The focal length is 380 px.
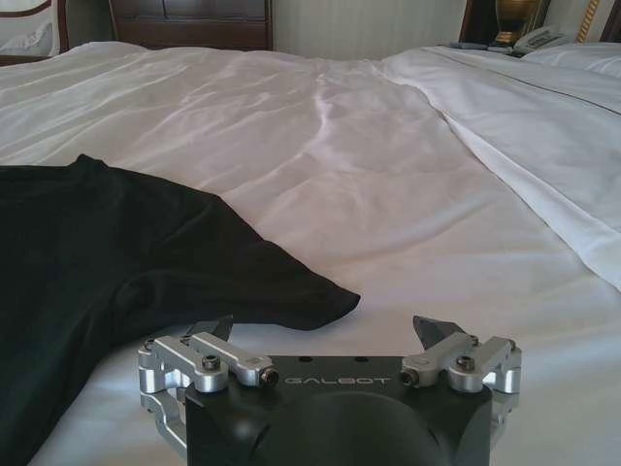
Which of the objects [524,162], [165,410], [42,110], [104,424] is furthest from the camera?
[42,110]

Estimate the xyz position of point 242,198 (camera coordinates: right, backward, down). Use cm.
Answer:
(-7.2, -43.0, -4.3)

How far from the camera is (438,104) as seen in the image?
0.720m

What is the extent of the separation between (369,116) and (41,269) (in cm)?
54.7

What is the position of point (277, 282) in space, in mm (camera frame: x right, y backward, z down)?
(-23, -302, 37)

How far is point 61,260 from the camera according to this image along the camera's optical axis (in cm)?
31.0

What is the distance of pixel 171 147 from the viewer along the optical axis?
0.539 m

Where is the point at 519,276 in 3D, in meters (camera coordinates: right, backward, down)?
(0.178, -0.313, 0.033)

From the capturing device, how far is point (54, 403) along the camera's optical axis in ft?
0.667

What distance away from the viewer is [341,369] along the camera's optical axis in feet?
0.431

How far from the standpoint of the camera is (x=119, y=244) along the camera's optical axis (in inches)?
13.13

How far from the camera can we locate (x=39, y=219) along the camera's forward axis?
1.157 ft

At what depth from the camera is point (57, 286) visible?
0.282 m

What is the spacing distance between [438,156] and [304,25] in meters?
2.918

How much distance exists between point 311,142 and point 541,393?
0.452 m

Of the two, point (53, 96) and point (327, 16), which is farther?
point (327, 16)

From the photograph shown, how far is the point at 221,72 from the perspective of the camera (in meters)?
1.035

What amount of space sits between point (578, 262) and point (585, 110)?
33.9 cm

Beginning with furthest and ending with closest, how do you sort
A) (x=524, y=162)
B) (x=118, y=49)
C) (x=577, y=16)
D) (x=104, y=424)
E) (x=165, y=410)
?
(x=577, y=16)
(x=118, y=49)
(x=524, y=162)
(x=104, y=424)
(x=165, y=410)

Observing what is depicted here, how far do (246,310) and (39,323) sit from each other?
138 millimetres

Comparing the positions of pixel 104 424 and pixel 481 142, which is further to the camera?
pixel 481 142

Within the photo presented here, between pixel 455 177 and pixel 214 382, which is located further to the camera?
pixel 455 177

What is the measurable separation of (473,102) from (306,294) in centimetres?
54.5
